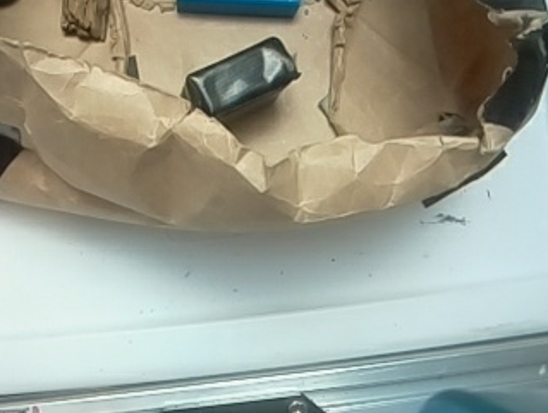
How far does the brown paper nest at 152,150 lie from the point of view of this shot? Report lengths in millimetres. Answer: 172
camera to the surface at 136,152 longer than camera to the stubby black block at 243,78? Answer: Nope
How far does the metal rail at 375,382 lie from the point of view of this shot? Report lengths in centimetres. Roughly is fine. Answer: 29
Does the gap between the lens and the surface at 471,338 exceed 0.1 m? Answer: Yep
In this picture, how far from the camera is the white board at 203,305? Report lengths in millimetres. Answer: 281
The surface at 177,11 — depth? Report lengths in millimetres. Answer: 292
